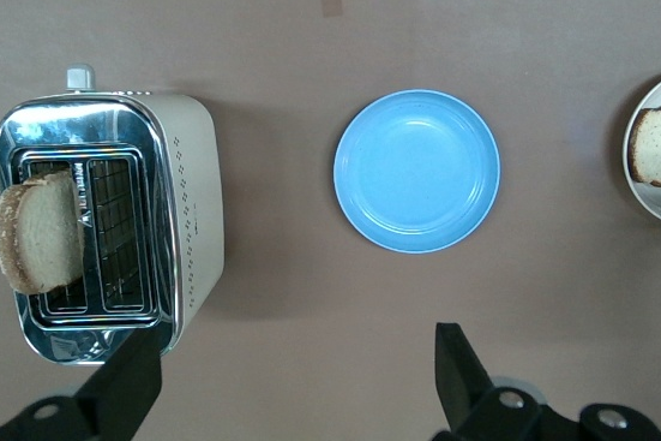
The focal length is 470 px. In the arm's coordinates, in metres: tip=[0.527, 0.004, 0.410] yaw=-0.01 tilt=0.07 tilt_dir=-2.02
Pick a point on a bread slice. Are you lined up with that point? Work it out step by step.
Bread slice: at (40, 245)
Going straight down, the gripper lands at: (331, 156)
Error right in the image ≈ -0.239 m
Error up in the image ≈ -0.039 m
Image right, in the arm's axes = (cos(yaw), sin(yaw)) = (cos(-0.01), sin(-0.01)) = (1.000, -0.010)
Image up, in the arm's axes = (-sin(yaw), cos(yaw)) = (0.010, 1.000)
Move = error right × image right + error up × image up = -0.239 × (1.000, -0.010) + (-0.039) × (0.010, 1.000) = (-0.239, -0.037) m
Target = tip + move = (0.527, 0.004) + (-0.239, -0.037) = (0.288, -0.033) m
Length of the move = √((-0.239)² + (-0.037)²) = 0.242 m
Lined up (within 0.02 m)? 0.242 ≥ 0.02, so no
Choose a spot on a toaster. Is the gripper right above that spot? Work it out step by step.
Toaster: at (138, 149)
Going straight down, the gripper lands at: (331, 156)
Error right in the image ≈ -0.160 m
Error up in the image ≈ 0.036 m
Image right, in the arm's axes = (cos(yaw), sin(yaw)) = (cos(-0.01), sin(-0.01)) = (1.000, -0.010)
Image up, in the arm's axes = (-sin(yaw), cos(yaw)) = (0.010, 1.000)
Move = error right × image right + error up × image up = -0.160 × (1.000, -0.010) + 0.036 × (0.010, 1.000) = (-0.160, 0.038) m
Target = tip + move = (0.527, 0.004) + (-0.160, 0.038) = (0.367, 0.042) m
Length of the move = √((-0.160)² + 0.038²) = 0.164 m
Lined up (within 0.02 m)? 0.164 ≥ 0.02, so no
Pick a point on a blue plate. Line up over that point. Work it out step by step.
Blue plate: at (418, 158)
Going straight down, the gripper lands at: (331, 156)
Error right in the image ≈ 0.106 m
Error up in the image ≈ -0.002 m
Image right, in the arm's axes = (cos(yaw), sin(yaw)) = (cos(-0.01), sin(-0.01)) = (1.000, -0.010)
Image up, in the arm's axes = (-sin(yaw), cos(yaw)) = (0.010, 1.000)
Move = error right × image right + error up × image up = 0.106 × (1.000, -0.010) + (-0.002) × (0.010, 1.000) = (0.106, -0.003) m
Target = tip + move = (0.527, 0.004) + (0.106, -0.003) = (0.633, 0.001) m
Length of the move = √(0.106² + (-0.003)²) = 0.106 m
Lined up before moving (within 0.02 m)? 0.106 ≥ 0.02, so no
